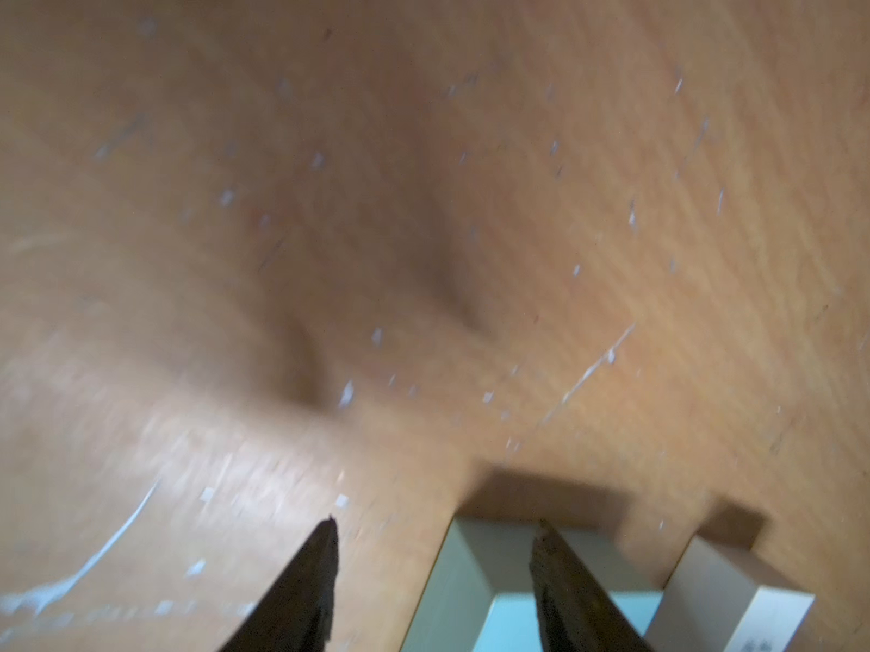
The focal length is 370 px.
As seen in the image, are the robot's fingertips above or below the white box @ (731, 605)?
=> above
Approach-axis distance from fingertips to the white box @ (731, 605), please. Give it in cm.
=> 5.1 cm
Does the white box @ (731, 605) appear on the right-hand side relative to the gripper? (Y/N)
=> Y
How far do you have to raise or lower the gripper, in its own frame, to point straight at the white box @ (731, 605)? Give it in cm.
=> down: 13.0 cm
